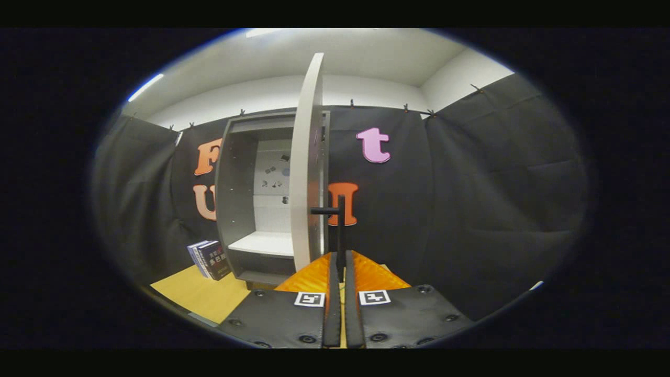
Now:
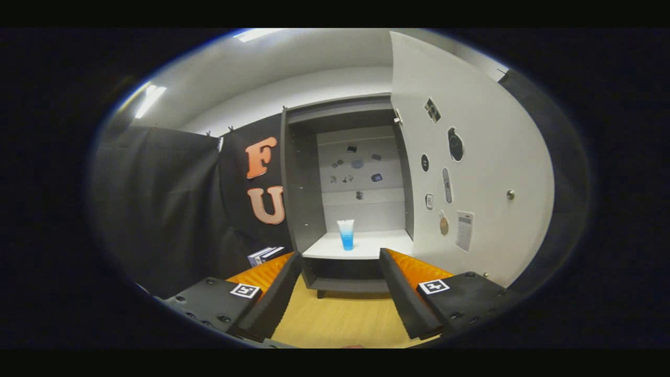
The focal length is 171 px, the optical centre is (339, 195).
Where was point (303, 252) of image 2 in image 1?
[229, 245]
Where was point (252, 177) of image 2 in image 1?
[198, 174]
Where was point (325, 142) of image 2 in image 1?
[264, 149]
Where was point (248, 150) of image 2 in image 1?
[200, 147]
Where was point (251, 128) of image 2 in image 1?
[208, 127]
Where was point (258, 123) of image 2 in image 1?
[215, 123]
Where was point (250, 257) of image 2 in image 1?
[189, 248]
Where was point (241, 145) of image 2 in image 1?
[195, 142]
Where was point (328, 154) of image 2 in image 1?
[265, 160]
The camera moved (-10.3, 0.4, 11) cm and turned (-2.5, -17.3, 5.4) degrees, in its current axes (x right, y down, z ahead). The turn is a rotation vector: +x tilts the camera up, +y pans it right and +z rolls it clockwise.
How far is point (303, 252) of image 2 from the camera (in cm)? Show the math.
Same point in image 1: (229, 245)
Lens distortion: too large to triangulate
Depth ≈ 59.0 cm
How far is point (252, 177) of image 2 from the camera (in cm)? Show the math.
Same point in image 1: (198, 174)
Lens distortion: too large to triangulate
Depth ≈ 109.2 cm
